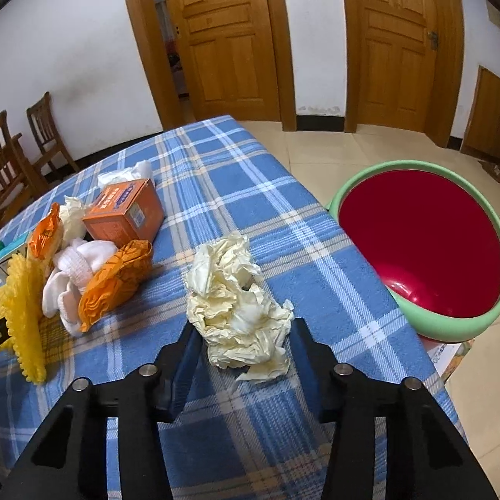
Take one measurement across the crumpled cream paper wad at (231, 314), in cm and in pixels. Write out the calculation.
Real size ≈ 3.6 cm
Endpoints: (198, 331), (270, 295)
Apparent size = sqrt((270 - 198)^2 + (331 - 295)^2) = 80 px
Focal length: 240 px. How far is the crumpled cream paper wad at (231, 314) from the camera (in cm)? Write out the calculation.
Distance from the camera = focal length * real size / apparent size = 240 * 3.6 / 80 = 10.8 cm
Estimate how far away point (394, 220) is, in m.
0.33
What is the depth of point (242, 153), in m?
0.26
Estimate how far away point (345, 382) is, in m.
0.07
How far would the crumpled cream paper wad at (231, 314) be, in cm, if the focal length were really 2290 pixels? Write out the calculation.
Distance from the camera = focal length * real size / apparent size = 2290 * 3.6 / 80 = 103.0 cm
